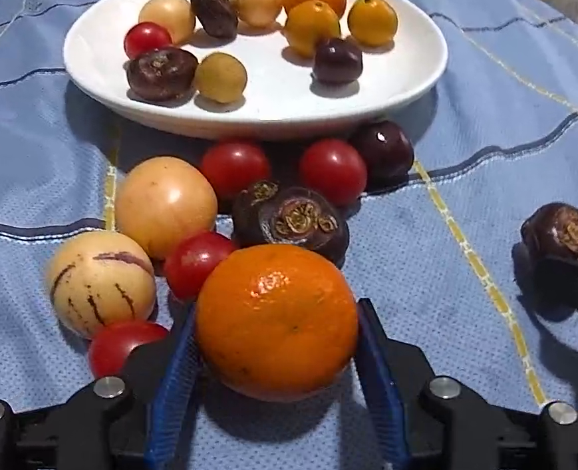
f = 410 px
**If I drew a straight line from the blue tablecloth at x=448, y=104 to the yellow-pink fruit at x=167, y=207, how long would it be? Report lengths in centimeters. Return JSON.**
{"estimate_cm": 19.5}

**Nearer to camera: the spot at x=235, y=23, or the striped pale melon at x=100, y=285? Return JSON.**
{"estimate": "striped pale melon at x=100, y=285"}

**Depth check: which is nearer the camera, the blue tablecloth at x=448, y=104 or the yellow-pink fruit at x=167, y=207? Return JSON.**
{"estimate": "yellow-pink fruit"}

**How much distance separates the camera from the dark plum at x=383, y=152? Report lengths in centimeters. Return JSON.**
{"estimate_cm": 18.5}

